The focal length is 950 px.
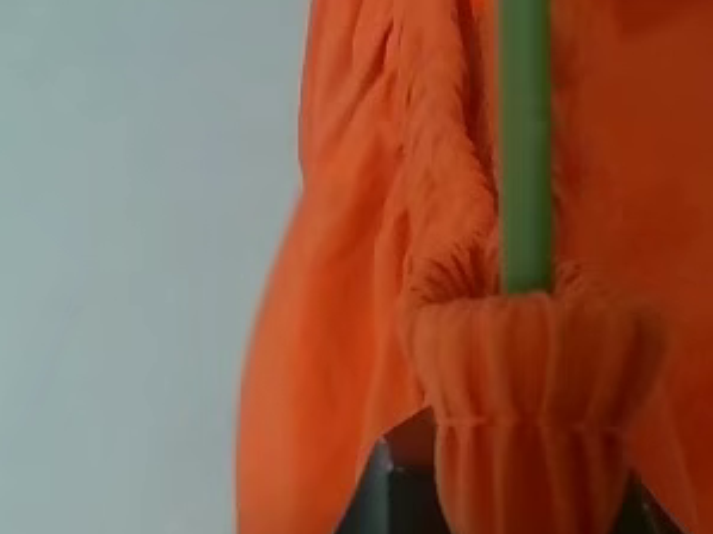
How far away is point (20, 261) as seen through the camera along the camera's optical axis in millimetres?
308

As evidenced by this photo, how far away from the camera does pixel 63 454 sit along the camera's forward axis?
0.28 m

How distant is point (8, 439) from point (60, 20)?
0.461 feet

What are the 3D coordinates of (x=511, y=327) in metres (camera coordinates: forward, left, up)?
(0.061, -0.010, -0.004)

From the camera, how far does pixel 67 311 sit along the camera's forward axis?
29.3 centimetres

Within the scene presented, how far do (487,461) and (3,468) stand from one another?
10.20 inches

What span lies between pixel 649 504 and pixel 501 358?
1.8cm

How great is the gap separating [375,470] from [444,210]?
0.03 meters

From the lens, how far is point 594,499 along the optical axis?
0.06 m

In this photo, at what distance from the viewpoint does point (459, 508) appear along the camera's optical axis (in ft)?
0.21

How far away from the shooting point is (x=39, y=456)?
0.28 meters

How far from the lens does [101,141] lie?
12.06 inches

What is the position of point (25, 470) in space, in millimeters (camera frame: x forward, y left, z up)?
(284, 101, -62)

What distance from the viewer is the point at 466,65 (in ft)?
0.34

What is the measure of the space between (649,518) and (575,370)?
1.5 centimetres

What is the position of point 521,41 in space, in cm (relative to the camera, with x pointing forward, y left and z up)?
(6.9, -1.2, 1.6)

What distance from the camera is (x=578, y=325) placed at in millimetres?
61

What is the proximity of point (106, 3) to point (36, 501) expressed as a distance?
0.531ft
